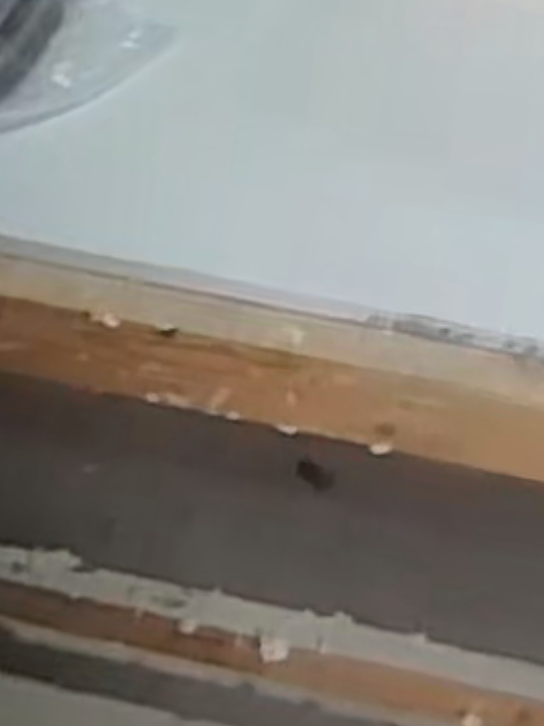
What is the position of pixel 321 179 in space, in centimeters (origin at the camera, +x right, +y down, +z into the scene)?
(3.5, -13.0, 96.6)

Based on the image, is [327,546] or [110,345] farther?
[327,546]

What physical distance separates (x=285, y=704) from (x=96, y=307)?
75.4 cm

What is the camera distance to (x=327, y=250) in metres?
0.972

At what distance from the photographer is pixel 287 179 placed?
96.2 centimetres

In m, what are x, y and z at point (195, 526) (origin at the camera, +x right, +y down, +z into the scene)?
(-0.091, 0.192, 1.637)

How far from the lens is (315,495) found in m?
1.645

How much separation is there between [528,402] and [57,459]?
2.900ft

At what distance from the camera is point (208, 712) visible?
148.8 cm

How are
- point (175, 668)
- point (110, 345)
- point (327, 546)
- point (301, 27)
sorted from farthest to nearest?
point (327, 546) → point (175, 668) → point (301, 27) → point (110, 345)

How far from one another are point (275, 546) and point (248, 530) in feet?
0.119

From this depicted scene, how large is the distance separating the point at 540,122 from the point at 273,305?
0.275 metres

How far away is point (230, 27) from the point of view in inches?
37.74

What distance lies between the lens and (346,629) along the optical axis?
1.215 meters

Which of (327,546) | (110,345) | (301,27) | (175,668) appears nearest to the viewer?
(110,345)

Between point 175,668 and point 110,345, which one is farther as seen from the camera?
point 175,668

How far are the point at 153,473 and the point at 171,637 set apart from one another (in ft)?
1.401

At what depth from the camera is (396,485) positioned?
164.2 centimetres

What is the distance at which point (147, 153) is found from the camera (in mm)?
929

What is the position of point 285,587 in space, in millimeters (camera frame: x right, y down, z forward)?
(14, 262, 1645)

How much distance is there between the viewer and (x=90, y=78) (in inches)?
35.99

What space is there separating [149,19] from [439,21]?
21.3 centimetres

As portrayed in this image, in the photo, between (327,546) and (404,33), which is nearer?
(404,33)
